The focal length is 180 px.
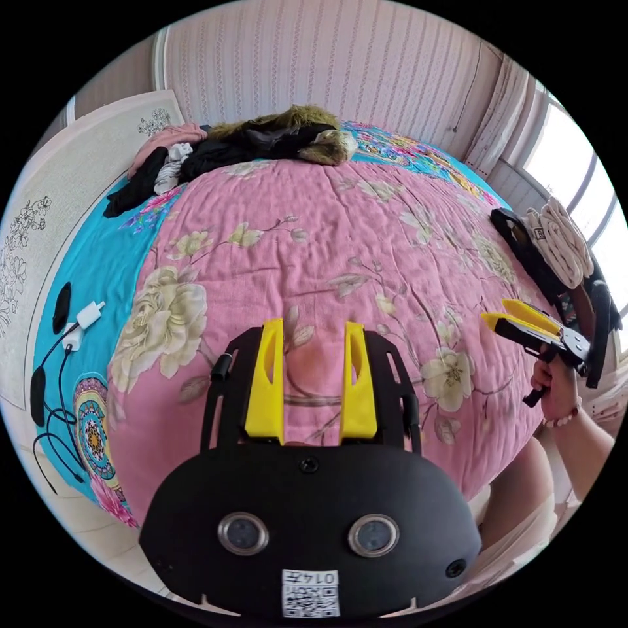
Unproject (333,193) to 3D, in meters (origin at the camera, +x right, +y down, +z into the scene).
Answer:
(0.034, -0.238, 0.297)

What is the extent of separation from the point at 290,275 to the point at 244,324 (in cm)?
7.7

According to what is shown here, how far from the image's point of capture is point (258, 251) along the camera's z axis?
22.0 centimetres

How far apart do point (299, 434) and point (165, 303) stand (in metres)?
0.211

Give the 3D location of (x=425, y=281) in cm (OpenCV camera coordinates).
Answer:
(15.1, -5.4, 22.4)

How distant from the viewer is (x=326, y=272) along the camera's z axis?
0.214m

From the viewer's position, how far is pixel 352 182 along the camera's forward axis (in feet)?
1.061

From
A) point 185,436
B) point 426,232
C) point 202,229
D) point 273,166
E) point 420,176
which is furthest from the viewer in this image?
point 420,176

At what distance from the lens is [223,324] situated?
0.176m

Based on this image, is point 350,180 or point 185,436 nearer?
point 185,436

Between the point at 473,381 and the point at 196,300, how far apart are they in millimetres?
346

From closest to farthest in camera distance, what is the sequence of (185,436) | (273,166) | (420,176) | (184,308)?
1. (185,436)
2. (184,308)
3. (273,166)
4. (420,176)

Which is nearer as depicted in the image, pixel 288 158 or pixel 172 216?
pixel 172 216

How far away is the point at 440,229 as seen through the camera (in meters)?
0.300

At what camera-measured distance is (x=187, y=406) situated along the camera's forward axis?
0.134 meters

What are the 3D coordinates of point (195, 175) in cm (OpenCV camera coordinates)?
(-31.5, -38.1, 32.8)

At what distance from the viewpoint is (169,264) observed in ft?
0.676

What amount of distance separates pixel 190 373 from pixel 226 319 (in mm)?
66

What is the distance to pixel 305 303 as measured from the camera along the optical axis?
0.194 m

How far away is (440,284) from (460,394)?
0.153 meters

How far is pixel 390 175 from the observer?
38.3cm

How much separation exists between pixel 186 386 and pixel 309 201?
1.047 feet

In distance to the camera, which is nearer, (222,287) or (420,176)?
(222,287)
